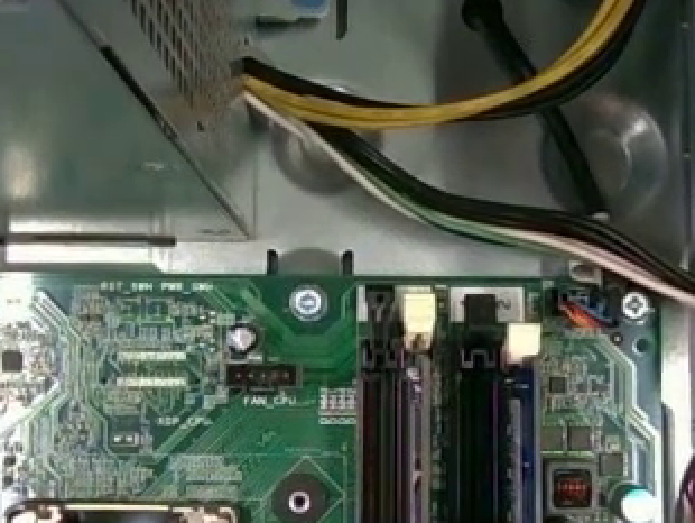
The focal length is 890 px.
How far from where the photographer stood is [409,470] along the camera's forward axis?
0.617 ft

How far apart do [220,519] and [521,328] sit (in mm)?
77

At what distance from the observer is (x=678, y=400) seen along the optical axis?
20.3 centimetres

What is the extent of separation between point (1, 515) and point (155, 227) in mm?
71

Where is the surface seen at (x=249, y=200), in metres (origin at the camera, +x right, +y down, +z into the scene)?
(-0.021, -0.013, 0.198)

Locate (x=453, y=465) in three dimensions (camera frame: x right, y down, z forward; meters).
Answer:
(0.023, 0.044, 0.187)

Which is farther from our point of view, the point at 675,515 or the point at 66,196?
the point at 675,515

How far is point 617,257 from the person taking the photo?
0.632 ft

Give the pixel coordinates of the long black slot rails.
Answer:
[391,506]

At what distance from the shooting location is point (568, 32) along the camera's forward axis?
0.712 ft

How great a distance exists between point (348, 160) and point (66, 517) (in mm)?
98

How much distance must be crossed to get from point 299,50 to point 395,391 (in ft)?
0.28

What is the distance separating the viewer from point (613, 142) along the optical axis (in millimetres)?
213

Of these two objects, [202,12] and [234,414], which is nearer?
[202,12]

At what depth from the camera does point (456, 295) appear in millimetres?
197

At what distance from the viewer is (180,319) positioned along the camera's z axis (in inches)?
7.81

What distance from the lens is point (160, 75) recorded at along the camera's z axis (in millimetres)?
110
